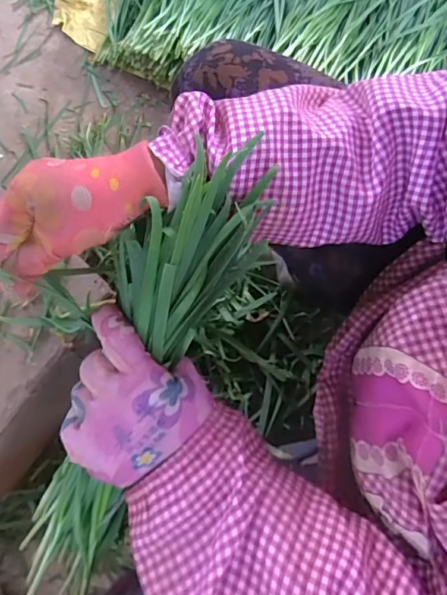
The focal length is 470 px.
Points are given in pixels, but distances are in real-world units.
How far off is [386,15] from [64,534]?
74.4cm

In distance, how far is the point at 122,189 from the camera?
0.29 meters

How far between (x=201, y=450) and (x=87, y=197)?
0.583 feet

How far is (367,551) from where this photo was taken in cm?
33.6

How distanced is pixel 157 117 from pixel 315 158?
0.54 m

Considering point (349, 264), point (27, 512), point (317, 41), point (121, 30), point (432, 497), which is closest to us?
point (432, 497)

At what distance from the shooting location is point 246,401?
0.66 meters

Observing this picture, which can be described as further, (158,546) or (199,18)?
(199,18)

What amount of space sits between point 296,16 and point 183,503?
0.65 metres

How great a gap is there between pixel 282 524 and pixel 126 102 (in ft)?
2.26

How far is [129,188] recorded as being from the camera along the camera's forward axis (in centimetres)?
28.7

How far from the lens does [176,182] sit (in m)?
0.29

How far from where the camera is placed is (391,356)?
322mm

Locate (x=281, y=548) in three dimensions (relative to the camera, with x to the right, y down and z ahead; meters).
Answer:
(0.032, 0.137, 0.322)

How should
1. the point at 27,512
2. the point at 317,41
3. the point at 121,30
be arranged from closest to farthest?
the point at 317,41
the point at 27,512
the point at 121,30

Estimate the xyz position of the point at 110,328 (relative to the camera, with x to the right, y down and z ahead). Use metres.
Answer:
(-0.075, 0.016, 0.321)

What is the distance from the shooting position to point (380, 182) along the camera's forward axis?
1.020 feet

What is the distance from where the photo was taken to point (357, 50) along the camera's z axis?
0.63 meters

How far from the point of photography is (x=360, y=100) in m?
0.33

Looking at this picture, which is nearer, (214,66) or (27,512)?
(214,66)

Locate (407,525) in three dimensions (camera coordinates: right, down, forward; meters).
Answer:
(0.109, 0.128, 0.335)

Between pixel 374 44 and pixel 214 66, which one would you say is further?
pixel 374 44

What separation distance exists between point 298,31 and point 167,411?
569 millimetres
